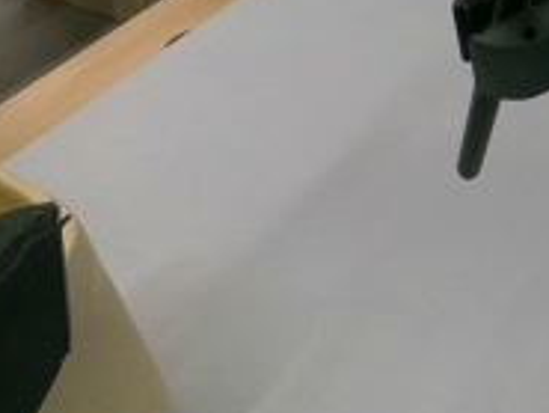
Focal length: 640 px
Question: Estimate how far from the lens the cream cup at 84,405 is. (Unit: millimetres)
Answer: Approx. 201 mm.

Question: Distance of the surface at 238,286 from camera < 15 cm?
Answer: No.

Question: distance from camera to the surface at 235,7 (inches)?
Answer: Approx. 19.3 in.

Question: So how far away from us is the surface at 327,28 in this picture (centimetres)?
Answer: Approx. 44.9 cm.

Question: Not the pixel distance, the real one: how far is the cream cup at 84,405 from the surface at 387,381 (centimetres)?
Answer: Approx. 11.7 cm.

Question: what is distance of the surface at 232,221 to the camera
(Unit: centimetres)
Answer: Approx. 33.0 cm.

